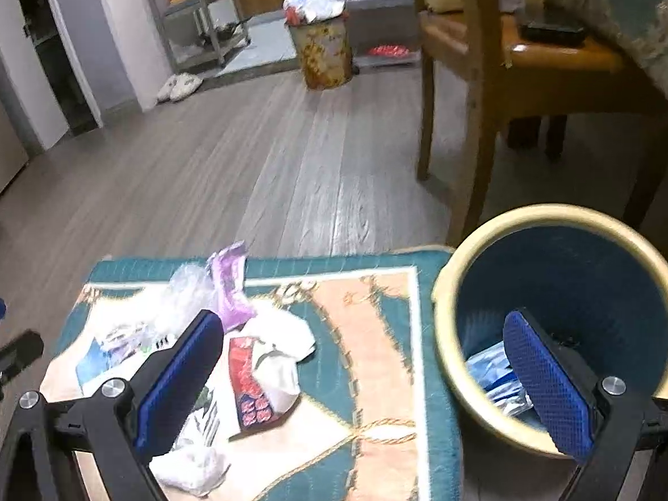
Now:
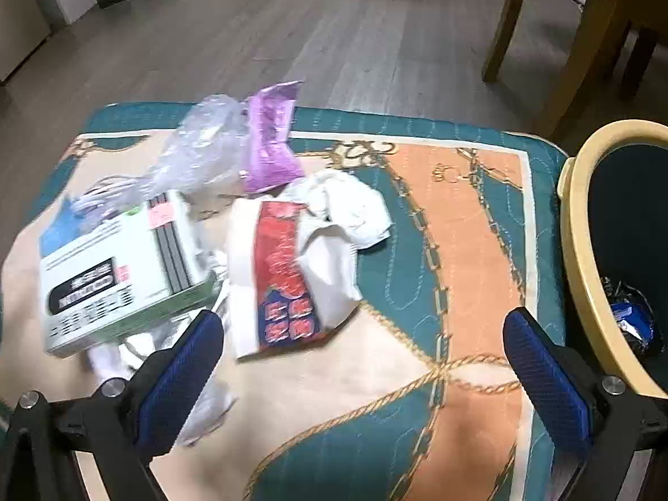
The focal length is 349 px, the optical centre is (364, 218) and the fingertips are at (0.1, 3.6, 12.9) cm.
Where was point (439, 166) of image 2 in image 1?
[348, 294]
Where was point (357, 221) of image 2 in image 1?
[291, 344]
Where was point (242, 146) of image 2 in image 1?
[212, 298]
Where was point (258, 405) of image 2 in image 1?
[244, 467]
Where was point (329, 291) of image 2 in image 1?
[275, 391]
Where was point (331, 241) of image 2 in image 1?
[275, 359]
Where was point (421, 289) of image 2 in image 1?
[339, 382]
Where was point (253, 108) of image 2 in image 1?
[215, 270]
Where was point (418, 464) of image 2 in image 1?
[351, 494]
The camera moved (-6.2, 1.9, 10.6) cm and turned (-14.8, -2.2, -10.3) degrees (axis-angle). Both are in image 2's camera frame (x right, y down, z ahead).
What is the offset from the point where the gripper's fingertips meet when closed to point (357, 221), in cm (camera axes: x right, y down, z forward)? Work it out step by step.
Match in image 1: (291, 344)
Lens distortion: too large to triangulate
Depth by eye ≈ 21.0 cm
Right of the camera = (x − centre x) × depth / focal length = (357 − 364) × 21.0 / 349 = -0.4 cm
Down from the camera = (y − centre y) × depth / focal length = (221 − 218) × 21.0 / 349 = 0.2 cm
From the fingertips = (right, down, depth) − fingertips = (-0.4, 0.2, 21.0) − (0.1, 3.6, 12.9) = (-0.5, -3.4, 8.1) cm
Between the fingers? no
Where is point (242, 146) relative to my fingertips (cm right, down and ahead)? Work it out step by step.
Match in image 1: (212, 298)
Lens distortion: too large to triangulate
Depth by eye ≈ 23.1 cm
Right of the camera ≈ -8.5 cm
Down from the camera ≈ -5.1 cm
From the fingertips = (right, down, depth) − fingertips = (-8.5, -5.1, 23.1) − (0.1, 3.6, 12.9) = (-8.6, -8.7, 10.2) cm
Between the fingers? no
